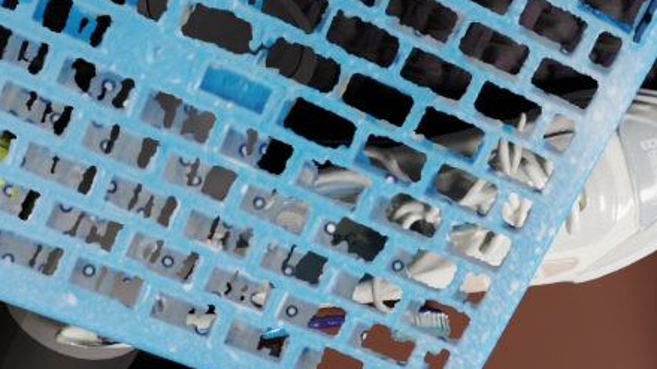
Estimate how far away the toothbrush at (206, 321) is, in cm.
65.9
